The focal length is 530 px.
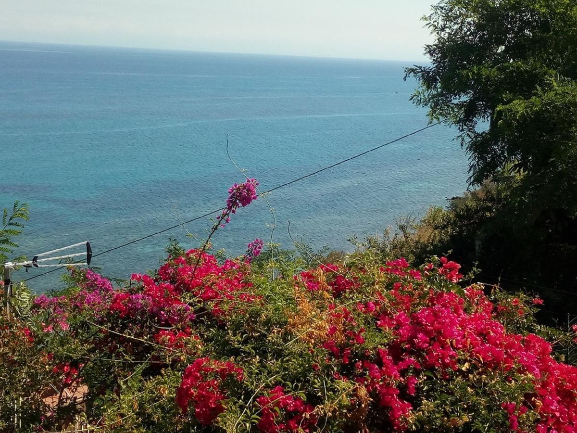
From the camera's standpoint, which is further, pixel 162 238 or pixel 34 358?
pixel 162 238

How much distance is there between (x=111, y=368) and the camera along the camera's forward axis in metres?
3.34

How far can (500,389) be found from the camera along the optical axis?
2.59 m

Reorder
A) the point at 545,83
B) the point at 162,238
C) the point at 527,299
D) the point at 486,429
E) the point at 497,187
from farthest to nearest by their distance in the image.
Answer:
1. the point at 162,238
2. the point at 497,187
3. the point at 545,83
4. the point at 527,299
5. the point at 486,429

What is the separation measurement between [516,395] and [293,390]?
109cm

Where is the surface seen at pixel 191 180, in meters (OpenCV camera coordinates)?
(-5.97, -2.21, 32.56)

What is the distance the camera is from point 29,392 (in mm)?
3238

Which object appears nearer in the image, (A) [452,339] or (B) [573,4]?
(A) [452,339]

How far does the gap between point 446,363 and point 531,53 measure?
10850mm

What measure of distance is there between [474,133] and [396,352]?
11.2 meters

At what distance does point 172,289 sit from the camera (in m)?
3.83

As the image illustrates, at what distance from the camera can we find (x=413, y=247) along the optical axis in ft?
40.9

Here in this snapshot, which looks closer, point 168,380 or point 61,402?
point 168,380

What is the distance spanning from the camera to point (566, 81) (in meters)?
10.3

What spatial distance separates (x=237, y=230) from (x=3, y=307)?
19.6m

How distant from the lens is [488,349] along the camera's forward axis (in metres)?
2.84

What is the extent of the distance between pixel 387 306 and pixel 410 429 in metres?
0.77

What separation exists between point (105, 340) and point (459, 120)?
1204cm

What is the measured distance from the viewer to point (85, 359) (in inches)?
133

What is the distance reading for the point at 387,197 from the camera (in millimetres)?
29172

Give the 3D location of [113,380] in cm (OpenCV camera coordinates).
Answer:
(-110, 103, 331)

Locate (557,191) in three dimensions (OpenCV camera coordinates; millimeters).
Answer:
(4600, -423, 9031)

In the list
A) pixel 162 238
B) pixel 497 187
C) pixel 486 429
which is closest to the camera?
pixel 486 429
